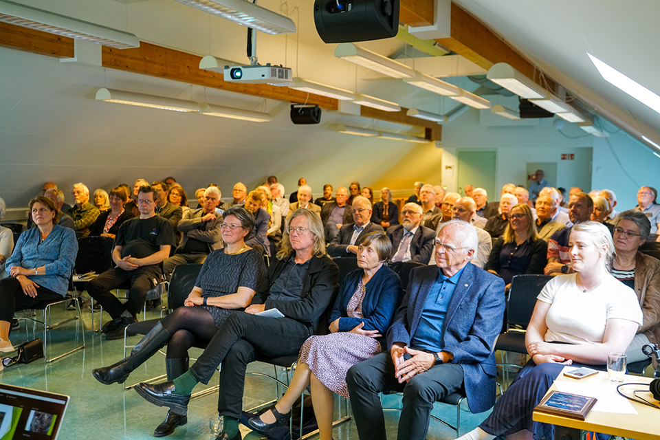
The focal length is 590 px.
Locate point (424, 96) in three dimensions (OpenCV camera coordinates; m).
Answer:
(2.18, -2.84, 13.59)

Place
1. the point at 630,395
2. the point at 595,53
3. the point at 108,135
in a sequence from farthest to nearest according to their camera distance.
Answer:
the point at 108,135 → the point at 595,53 → the point at 630,395

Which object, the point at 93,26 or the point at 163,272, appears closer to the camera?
the point at 93,26

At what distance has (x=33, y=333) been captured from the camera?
5.31m

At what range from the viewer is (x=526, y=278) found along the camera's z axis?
3922mm

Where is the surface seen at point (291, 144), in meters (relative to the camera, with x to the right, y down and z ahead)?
(-0.78, -1.55, 12.00)

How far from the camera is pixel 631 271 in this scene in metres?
3.44

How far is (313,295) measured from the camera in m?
3.52

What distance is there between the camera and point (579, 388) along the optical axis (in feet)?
7.28

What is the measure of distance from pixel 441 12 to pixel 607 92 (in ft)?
5.02

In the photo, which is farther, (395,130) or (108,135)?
(395,130)

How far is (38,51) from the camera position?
604cm

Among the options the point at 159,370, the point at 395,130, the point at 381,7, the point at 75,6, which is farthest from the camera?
the point at 395,130

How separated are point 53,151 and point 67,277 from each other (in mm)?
3876

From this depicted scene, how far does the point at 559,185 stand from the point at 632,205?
5.81 ft

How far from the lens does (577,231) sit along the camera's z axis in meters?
2.89

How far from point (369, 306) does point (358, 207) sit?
269cm

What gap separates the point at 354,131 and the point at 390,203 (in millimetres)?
2770

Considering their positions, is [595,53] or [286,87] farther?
[286,87]

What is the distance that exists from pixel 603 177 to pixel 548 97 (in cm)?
760

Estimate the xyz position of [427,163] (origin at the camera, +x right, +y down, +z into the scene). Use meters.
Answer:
(2.92, -1.67, 17.56)

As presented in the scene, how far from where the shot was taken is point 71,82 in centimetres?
708

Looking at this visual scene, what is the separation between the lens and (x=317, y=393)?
308 centimetres
